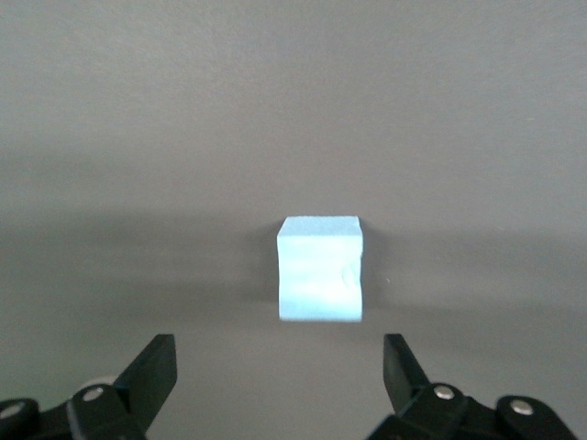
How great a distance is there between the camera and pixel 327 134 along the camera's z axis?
27.7 cm

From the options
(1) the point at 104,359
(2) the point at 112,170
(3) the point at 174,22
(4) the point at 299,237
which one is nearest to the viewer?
(4) the point at 299,237

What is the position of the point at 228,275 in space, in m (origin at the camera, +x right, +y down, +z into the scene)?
(-0.059, 0.047, 0.311)

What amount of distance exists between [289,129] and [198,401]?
0.271 meters

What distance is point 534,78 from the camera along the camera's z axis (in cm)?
25.5

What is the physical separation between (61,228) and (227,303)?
0.162 metres

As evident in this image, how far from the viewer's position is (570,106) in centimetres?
25.7

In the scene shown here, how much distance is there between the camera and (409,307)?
303 millimetres

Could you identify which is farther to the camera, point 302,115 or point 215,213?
point 215,213

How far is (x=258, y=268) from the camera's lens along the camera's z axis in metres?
0.307

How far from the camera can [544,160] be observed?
267 millimetres

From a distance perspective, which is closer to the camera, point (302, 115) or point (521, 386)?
point (302, 115)

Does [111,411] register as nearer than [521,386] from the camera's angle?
Yes

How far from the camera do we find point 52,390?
13.97 inches

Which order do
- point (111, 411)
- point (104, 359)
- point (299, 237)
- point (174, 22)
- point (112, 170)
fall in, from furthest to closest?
point (104, 359), point (112, 170), point (174, 22), point (299, 237), point (111, 411)

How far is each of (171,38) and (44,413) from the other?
0.851ft

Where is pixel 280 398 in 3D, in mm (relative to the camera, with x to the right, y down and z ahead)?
(-15, 168, 334)

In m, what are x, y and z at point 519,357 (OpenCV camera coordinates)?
(0.194, 0.118, 0.305)

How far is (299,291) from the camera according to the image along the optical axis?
0.248 meters

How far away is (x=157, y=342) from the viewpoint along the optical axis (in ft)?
0.464

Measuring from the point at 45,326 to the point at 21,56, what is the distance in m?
0.242

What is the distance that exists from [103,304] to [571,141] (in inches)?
16.32

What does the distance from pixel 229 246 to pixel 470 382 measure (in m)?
0.245
